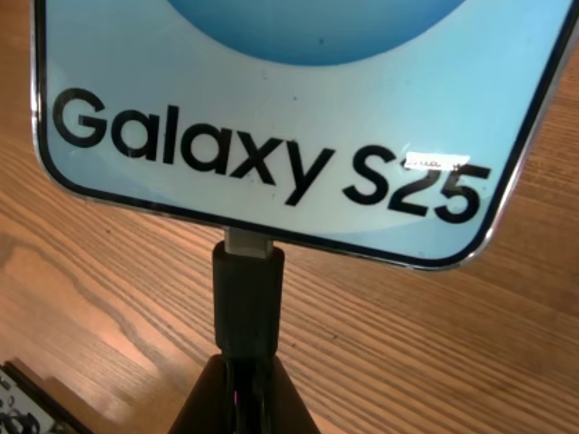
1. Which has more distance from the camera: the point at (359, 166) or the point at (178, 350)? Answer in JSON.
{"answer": "point at (178, 350)"}
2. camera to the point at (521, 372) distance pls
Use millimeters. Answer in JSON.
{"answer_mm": 309}
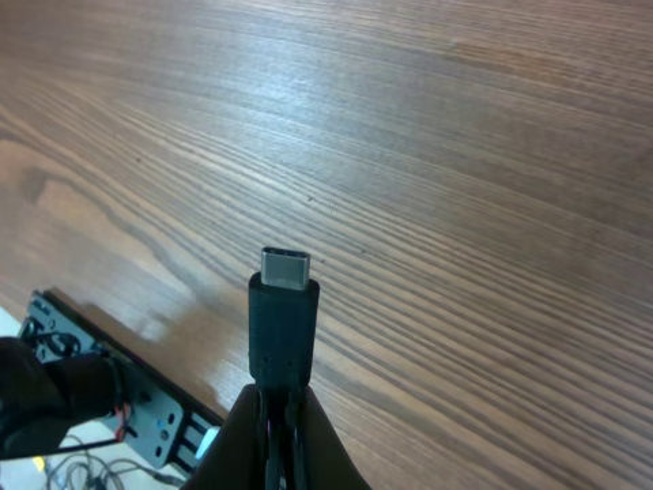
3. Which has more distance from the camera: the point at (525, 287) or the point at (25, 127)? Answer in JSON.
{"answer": "point at (25, 127)"}
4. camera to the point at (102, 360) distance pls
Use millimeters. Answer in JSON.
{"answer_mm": 398}
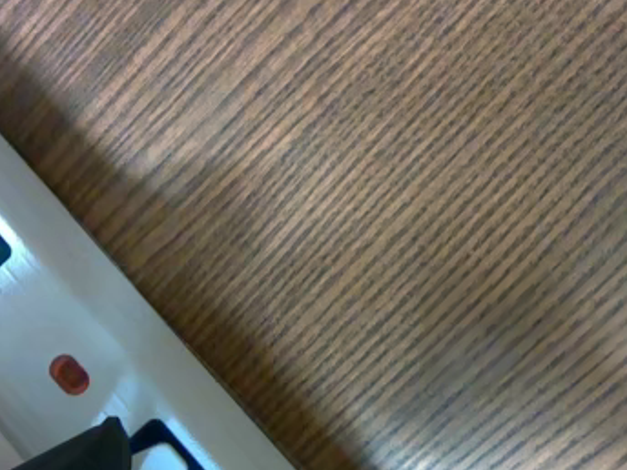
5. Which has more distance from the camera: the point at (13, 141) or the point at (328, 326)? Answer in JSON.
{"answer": "point at (13, 141)"}
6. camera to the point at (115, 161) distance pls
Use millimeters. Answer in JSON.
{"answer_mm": 130}
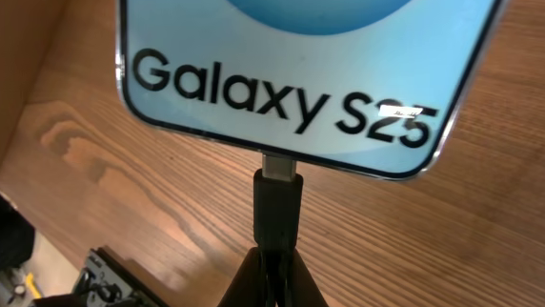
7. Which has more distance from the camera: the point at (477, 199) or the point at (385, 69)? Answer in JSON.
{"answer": "point at (477, 199)"}
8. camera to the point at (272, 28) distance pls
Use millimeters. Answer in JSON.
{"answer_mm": 60}
